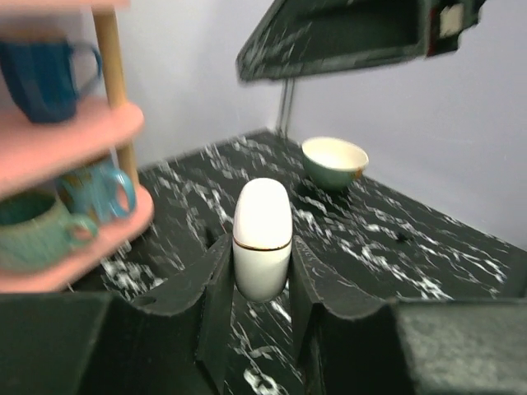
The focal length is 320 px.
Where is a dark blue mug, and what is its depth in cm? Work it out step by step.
Location: (35, 62)
Edge pixels: (51, 36), (51, 123)
Size in pixels = 123 − 36 = 87 px
True size ≈ 10.8 cm
Distance = focal length × true size ÷ size in pixels = 320 × 10.8 ÷ 87 = 39.7 cm
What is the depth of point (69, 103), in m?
0.434
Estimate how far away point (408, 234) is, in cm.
64.8
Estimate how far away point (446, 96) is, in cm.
69.8
